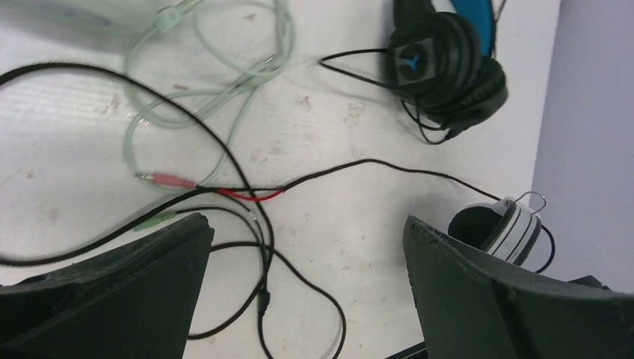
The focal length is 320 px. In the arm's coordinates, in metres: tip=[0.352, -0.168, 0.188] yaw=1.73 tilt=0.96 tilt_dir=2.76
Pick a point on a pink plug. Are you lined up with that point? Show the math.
Pink plug: at (166, 179)
Going straight down, the gripper lands at: (198, 184)
Error right in the image ~ -0.026 m
Error up in the image ~ 0.006 m
Image right, in the arm's axes = (cos(yaw), sin(yaw)) = (cos(1.73), sin(1.73)) = (-0.159, 0.987)
Image up, in the arm's axes = (-sin(yaw), cos(yaw)) = (-0.987, -0.159)
Move = error right * image right + error up * image up = -0.026 * (-0.159, 0.987) + 0.006 * (-0.987, -0.159) = (-0.002, -0.027) m
New position = tip + move = (0.352, -0.168) + (-0.002, -0.027) = (0.350, -0.195) m
Length of the move = sqrt((-0.002)**2 + (-0.027)**2) = 0.027 m
Lined up (within 0.02 m)? 0.027 >= 0.02, so no
